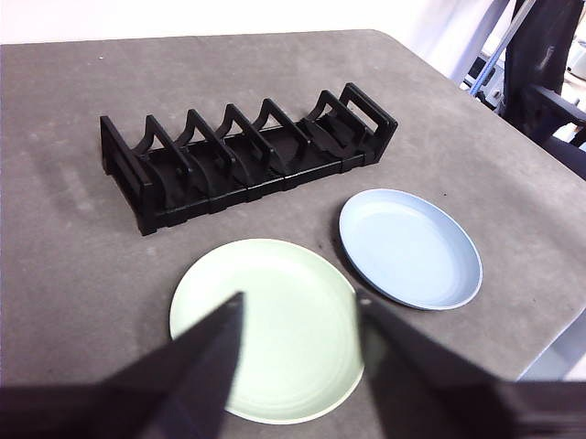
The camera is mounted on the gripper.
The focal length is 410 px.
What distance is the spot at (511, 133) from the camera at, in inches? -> I'd estimate 35.6 inches.
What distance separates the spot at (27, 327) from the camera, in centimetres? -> Somewhere near 36.7 centimetres.
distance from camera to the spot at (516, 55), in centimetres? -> I'd say 143.2 centimetres.
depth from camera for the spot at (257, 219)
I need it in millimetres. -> I'd estimate 532 millimetres.
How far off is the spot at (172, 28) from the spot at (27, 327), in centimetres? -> Estimated: 60.6 centimetres.
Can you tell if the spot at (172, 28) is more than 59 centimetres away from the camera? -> Yes.
